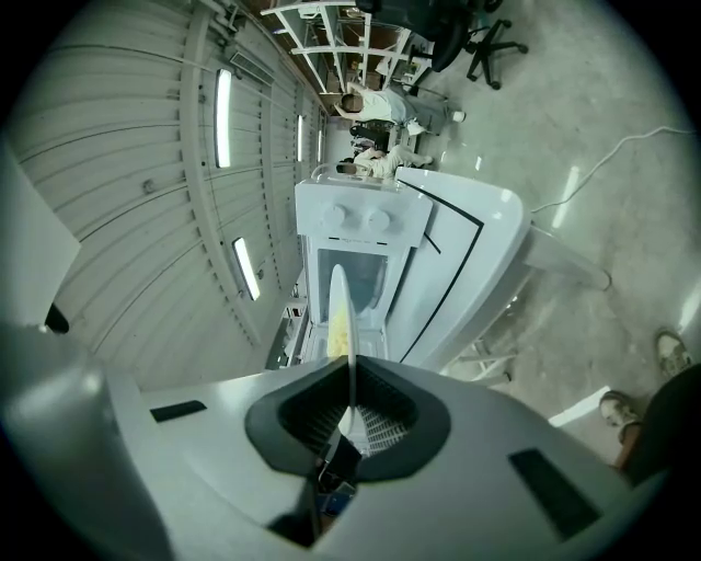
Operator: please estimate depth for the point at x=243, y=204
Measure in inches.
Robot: roughly 96.4 in
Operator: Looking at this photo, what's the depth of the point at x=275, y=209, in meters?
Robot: roughly 3.406 m
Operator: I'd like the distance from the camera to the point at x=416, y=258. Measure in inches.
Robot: roughly 13.7 in
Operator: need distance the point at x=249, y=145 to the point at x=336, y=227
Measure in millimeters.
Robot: roughly 3359 mm
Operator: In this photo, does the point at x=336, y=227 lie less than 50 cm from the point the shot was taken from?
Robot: yes
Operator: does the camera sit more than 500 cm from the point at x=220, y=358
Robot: no
